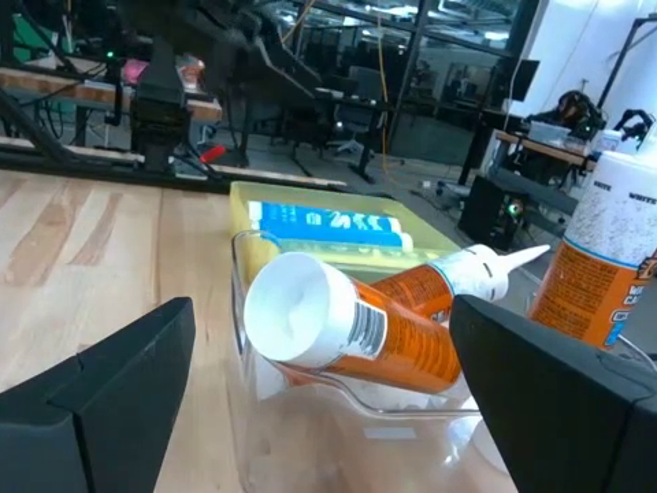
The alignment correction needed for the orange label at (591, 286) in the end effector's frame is 160 millimeters to the right and 56 millimeters down.
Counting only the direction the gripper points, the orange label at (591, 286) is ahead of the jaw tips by 129 millimeters.
